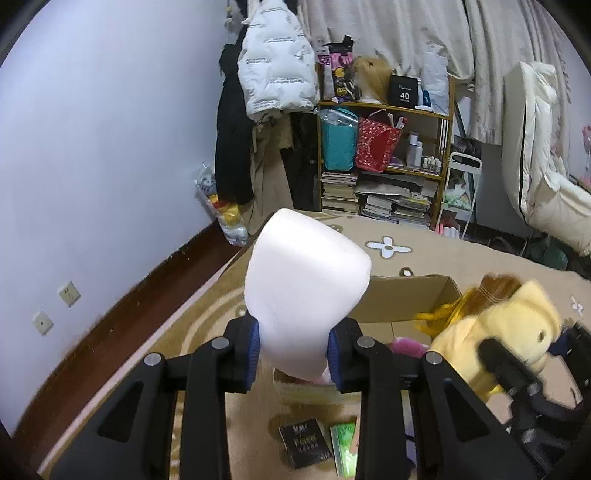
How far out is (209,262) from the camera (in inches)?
48.60

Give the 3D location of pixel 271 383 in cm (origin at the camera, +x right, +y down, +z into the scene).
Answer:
(-3.0, 19.9, 27.3)

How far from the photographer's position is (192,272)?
115.8cm

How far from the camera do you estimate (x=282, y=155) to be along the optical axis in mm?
1134

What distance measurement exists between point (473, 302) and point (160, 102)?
1.205 metres

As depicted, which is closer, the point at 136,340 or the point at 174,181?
the point at 136,340

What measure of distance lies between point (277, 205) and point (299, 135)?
1.367 feet

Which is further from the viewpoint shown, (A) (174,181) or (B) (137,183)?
(A) (174,181)

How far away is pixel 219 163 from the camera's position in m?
1.021

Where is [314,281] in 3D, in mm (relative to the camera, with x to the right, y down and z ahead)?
(8, 16, 86)

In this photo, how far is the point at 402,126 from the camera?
858mm

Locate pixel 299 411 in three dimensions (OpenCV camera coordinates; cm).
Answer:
(1.0, 22.3, 23.8)

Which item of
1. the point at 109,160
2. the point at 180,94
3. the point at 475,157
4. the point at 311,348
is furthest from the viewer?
the point at 180,94

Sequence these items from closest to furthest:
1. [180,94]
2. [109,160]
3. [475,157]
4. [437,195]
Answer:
[109,160]
[475,157]
[180,94]
[437,195]

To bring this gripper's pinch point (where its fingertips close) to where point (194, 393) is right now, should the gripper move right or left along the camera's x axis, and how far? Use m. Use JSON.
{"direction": "left", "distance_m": 0.028}

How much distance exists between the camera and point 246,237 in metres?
1.278

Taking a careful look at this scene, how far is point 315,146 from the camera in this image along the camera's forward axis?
117.6cm

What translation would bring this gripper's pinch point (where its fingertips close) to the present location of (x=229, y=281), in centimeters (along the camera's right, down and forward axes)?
(-13.2, 5.1, 33.3)

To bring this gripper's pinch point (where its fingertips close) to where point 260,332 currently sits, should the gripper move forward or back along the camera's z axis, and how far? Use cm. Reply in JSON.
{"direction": "back", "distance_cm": 3.4}

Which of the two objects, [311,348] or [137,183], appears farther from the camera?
[137,183]

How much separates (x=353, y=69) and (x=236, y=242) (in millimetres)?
1150

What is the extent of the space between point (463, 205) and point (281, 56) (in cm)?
109.5

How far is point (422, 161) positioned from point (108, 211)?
1538 mm

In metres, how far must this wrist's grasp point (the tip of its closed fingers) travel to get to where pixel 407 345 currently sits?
0.207

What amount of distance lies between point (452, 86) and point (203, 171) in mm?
1331

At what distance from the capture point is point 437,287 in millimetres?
283

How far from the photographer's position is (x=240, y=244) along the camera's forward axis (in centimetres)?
131.1
